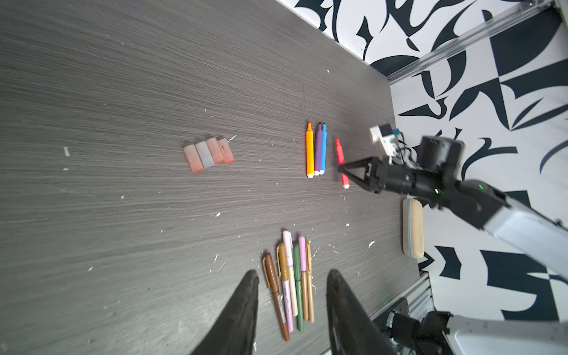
the eraser at x=190, y=151 lateral side relative to the gripper: left
forward gap from the gripper tips along the gripper's pointing direction to the eraser at x=190, y=151 (cm): 20.4
